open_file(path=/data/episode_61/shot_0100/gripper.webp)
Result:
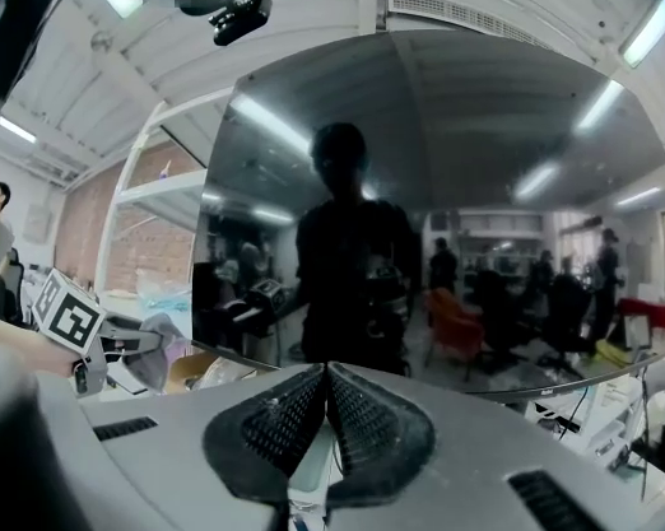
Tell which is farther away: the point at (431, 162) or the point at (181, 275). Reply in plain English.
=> The point at (181, 275) is deeper.
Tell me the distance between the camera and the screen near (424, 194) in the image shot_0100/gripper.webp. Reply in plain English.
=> Its depth is about 226 mm.
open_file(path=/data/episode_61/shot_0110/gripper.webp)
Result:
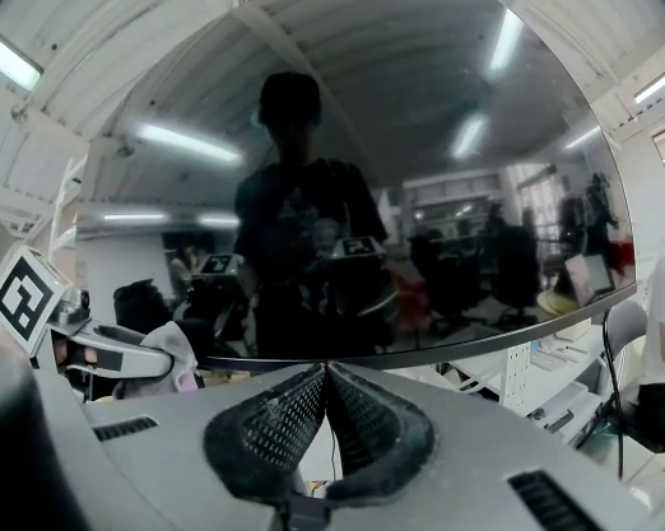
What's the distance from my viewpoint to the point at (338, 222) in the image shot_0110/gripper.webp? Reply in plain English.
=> Around 154 mm.
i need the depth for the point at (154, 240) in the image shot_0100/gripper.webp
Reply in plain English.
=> Maybe 1162 mm.
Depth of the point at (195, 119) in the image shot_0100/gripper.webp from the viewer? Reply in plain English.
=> Roughly 626 mm.
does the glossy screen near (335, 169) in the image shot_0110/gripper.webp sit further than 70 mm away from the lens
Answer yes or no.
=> Yes.
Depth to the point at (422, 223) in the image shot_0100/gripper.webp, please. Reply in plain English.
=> 226 mm from the camera.
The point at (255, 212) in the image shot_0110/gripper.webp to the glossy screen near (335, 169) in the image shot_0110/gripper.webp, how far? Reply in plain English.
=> About 80 mm apart.
